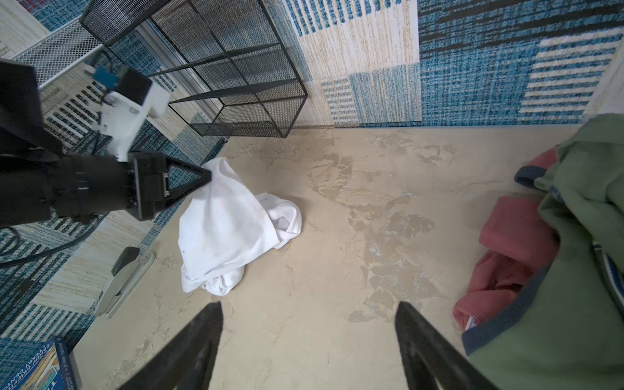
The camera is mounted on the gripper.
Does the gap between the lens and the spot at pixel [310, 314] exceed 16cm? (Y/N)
Y
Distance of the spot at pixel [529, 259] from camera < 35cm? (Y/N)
Y
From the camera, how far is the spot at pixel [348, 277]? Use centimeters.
About 32.2cm from the camera.
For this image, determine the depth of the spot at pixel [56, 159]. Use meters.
0.193m from the camera.
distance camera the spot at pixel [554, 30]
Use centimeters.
Around 26.7cm.
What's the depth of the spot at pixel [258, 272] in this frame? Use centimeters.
39.4cm.
